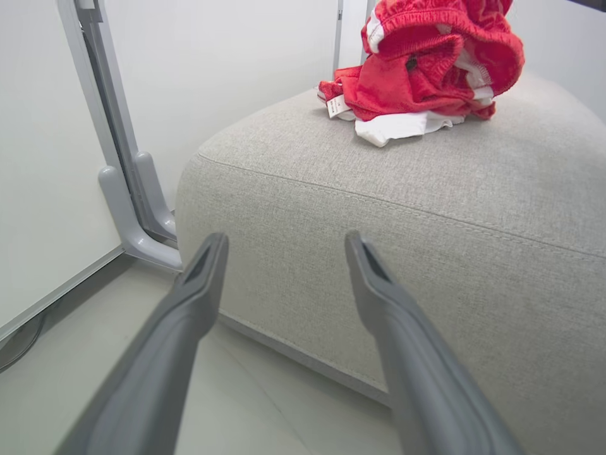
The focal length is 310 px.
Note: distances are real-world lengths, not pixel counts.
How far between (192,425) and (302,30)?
3.776 feet

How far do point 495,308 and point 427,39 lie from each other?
9.90 inches

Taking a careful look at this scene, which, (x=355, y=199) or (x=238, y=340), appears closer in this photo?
(x=355, y=199)

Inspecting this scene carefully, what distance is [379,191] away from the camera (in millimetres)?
281

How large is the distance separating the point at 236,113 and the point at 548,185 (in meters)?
0.757

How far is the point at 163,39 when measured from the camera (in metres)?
0.578

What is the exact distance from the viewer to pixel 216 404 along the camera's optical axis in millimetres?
455

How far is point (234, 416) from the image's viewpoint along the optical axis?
0.443 meters

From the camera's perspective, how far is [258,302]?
38.2 cm

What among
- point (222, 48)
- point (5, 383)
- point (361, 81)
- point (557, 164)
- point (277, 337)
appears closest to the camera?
point (557, 164)

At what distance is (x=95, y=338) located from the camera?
53.4 centimetres

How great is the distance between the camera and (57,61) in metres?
0.427

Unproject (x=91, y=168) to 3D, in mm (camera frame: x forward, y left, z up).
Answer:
(523, 368, 104)

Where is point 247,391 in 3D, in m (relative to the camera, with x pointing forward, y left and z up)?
(0.473, 0.084, -0.249)

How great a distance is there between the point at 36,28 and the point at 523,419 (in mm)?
730

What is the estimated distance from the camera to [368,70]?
0.330 m

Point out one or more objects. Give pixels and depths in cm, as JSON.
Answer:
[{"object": "grey metal post", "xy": [124, 189], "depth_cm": 59.7}, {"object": "seat", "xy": [459, 209], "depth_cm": 25.7}, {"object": "clothing", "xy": [428, 69], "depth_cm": 30.3}]

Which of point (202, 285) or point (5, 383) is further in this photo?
point (5, 383)
